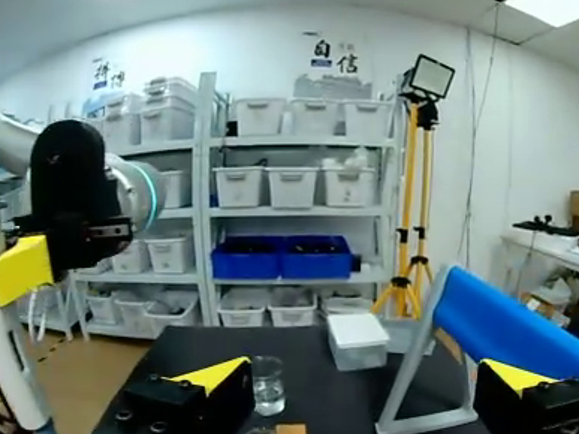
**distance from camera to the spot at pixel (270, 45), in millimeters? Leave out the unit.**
2273

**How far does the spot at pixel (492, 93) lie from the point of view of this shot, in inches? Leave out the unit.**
88.3

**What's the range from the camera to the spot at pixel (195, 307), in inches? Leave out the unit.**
79.2

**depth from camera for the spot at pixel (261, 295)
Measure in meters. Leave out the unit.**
2.186

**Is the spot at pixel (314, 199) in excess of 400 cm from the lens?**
nope

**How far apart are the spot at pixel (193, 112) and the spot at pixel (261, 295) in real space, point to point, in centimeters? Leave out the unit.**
136.3

